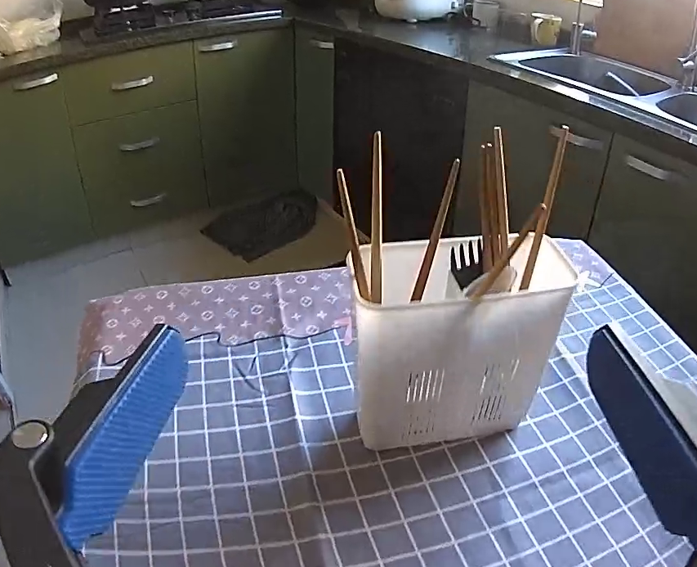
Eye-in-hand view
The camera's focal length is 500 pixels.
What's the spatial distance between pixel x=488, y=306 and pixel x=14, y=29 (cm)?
Around 182.0 centimeters.
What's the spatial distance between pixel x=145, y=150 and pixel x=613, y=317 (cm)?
Around 160.3 centimeters.
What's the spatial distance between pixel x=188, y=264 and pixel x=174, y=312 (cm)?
Around 132.5 centimeters.
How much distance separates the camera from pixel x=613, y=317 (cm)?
Maybe 49.1 centimeters.
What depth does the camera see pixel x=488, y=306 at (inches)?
11.4 inches, roughly.
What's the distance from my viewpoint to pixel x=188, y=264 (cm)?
The camera is 177.0 centimeters from pixel x=188, y=264.
